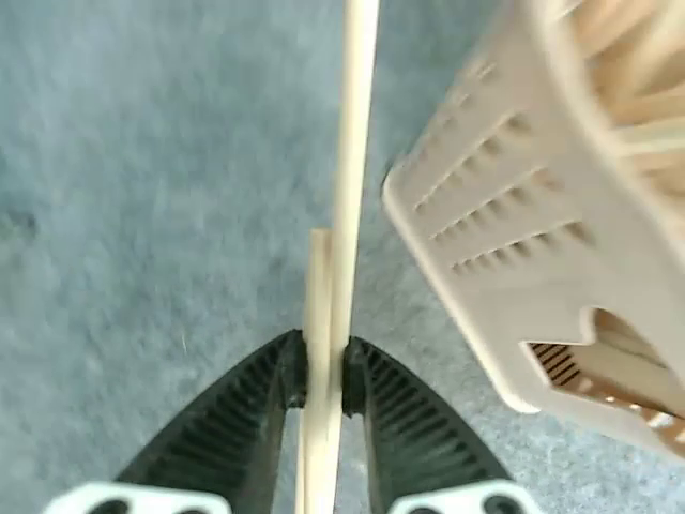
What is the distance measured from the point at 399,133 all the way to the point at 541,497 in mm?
196

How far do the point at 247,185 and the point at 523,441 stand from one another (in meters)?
0.187

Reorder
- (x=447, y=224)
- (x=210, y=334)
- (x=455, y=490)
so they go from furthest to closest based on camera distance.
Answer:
1. (x=210, y=334)
2. (x=447, y=224)
3. (x=455, y=490)

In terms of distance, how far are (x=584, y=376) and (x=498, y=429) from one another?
8.1 cm

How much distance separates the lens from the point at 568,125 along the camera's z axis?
104 mm

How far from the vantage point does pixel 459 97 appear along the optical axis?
14.1 cm

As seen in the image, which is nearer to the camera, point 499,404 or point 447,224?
point 447,224

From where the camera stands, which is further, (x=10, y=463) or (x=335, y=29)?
(x=335, y=29)

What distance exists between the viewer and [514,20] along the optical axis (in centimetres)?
10.5

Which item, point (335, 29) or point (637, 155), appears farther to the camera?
point (335, 29)

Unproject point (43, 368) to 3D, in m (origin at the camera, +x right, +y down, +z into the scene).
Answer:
(-0.138, 0.049, 0.214)

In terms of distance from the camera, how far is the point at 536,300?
0.162 m

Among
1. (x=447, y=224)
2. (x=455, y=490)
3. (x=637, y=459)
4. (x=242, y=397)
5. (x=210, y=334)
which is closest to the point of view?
(x=455, y=490)

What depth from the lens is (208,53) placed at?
0.795 feet

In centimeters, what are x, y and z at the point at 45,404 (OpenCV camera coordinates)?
(-13.6, 6.4, 21.2)

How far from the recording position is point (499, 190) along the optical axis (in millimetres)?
147

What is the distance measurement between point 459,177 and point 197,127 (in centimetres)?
13.9

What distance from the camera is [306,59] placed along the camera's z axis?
249 millimetres

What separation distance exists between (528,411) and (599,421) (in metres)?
0.072

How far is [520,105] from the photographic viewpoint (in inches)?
4.58

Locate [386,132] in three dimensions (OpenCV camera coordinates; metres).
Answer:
(0.017, -0.065, 0.252)

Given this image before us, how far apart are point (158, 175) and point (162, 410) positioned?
110mm

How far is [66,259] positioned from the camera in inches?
8.70
